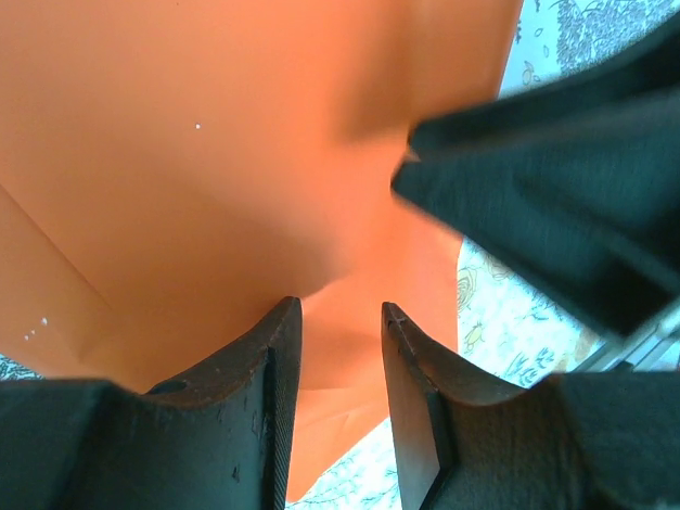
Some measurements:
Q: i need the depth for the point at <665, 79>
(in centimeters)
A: 13.8 cm.
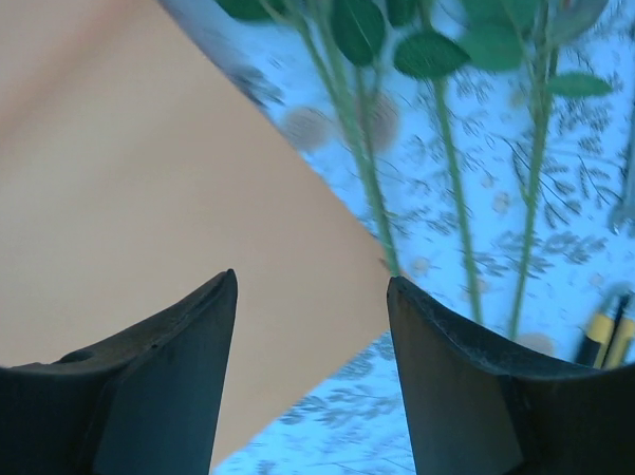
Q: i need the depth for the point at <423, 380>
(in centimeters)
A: 10.1 cm.
